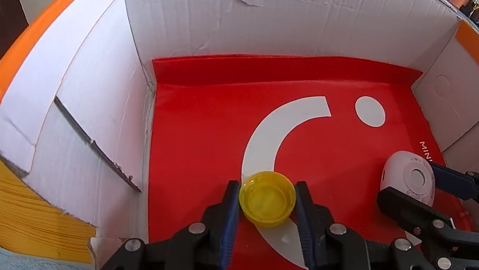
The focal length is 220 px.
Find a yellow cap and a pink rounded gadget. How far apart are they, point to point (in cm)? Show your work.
Yellow cap: at (267, 196), depth ≈ 11.8 cm
Pink rounded gadget: at (408, 172), depth ≈ 12.8 cm
Offset in the image plane ≈ 9.8 cm
Depth offset = 12.8 - 11.8 = 1.0 cm
Distance = √(offset in the image plane² + depth offset²) = √(9.8² + 1.0²) = 9.9 cm
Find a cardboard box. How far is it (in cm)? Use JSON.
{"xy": [337, 6], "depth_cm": 12.9}
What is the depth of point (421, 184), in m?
0.122
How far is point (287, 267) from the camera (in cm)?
10.8
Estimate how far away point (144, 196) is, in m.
0.116
